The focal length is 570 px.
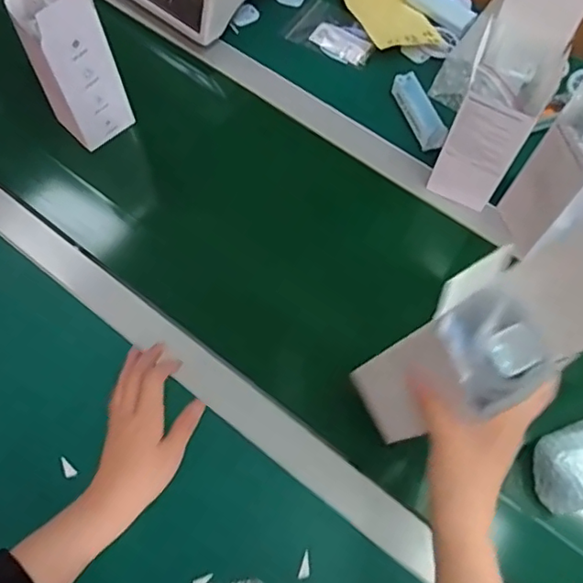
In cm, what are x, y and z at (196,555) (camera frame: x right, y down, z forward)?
(-9.2, 25.5, 54.7)

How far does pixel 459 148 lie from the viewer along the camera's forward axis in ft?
1.97

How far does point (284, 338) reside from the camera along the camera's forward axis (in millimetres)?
1304

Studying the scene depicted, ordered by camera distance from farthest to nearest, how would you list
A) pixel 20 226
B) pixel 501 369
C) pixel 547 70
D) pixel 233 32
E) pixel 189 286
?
pixel 189 286, pixel 20 226, pixel 233 32, pixel 547 70, pixel 501 369

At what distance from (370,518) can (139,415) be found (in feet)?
0.84

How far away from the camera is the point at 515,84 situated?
0.55 meters

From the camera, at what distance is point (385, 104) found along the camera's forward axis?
74.4 cm

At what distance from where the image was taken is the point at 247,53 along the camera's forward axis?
2.601 ft

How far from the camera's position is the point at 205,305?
1.28 meters

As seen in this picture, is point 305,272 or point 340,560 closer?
point 340,560

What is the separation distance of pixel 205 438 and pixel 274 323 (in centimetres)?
74.2

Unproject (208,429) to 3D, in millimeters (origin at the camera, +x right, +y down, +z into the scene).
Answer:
(-85, 142, 582)

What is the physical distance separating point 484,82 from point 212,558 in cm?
53.6

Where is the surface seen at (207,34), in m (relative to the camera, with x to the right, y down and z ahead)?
(-0.109, -0.333, 0.732)

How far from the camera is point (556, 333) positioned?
0.37m

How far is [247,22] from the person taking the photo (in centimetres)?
79.5

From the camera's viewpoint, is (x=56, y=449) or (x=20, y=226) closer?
(x=56, y=449)

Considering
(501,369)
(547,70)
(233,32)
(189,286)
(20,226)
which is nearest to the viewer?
(501,369)

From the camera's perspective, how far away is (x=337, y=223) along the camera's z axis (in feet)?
4.15

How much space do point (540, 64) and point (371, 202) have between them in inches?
28.13

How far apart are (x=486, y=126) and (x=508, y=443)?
0.33 meters

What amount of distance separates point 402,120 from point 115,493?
21.75 inches

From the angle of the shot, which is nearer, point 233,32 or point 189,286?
point 233,32
